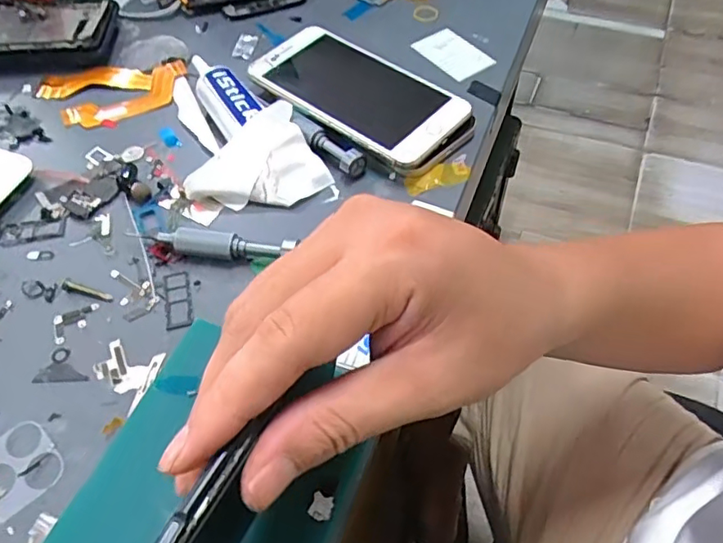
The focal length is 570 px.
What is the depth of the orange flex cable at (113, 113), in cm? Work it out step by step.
Opposite edges: (35, 96), (186, 70)
Real size ≈ 11.6 cm
Size in the image = √((186 − 35)² + (96 − 70)²) = 153 px
Distance from the camera = focal length × real size / size in the image = 570 × 11.6 / 153 = 43.2 cm
